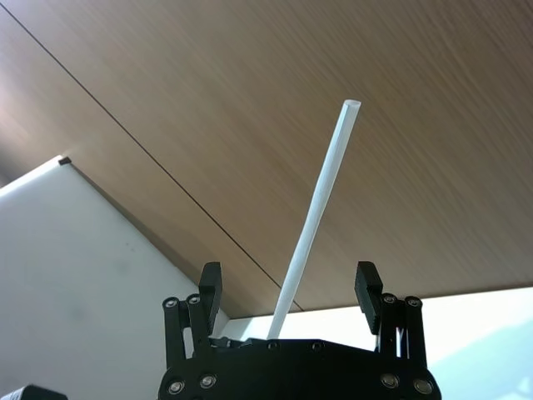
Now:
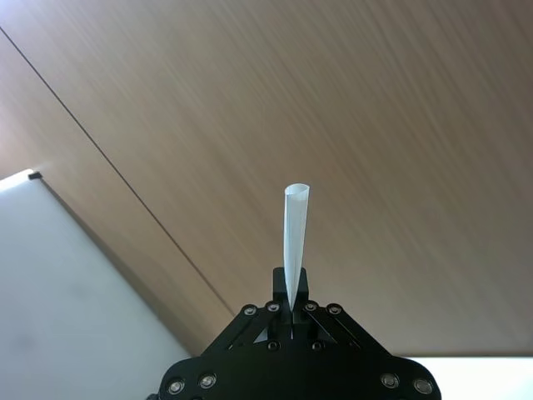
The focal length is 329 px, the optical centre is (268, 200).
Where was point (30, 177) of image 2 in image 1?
[60, 162]
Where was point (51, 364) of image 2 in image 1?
[104, 332]
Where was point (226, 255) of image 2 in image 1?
[255, 218]
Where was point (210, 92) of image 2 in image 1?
[225, 54]
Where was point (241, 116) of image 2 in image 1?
[260, 75]
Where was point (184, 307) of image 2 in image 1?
hidden
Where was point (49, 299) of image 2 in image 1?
[94, 275]
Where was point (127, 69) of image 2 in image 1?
[141, 41]
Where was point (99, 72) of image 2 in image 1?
[113, 48]
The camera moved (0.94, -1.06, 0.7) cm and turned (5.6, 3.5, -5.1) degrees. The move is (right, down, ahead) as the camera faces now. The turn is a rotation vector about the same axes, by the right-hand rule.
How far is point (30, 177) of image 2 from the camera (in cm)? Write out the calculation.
Match in image 1: (60, 162)
Lens distortion: small
Without the rotation = (60, 162) rotated by (-5.6, -3.5, 5.1) degrees = (36, 174)
Disparity in x = 36 − 30 = 6 px, too small to triangulate
Depth ≈ 82.7 cm
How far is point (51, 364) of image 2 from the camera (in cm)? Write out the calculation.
Match in image 1: (104, 332)
Lens distortion: small
Without the rotation = (104, 332) rotated by (-5.6, -3.5, 5.1) degrees = (56, 359)
Disparity in x = 56 − 51 = 5 px, too small to triangulate
Depth ≈ 75.6 cm
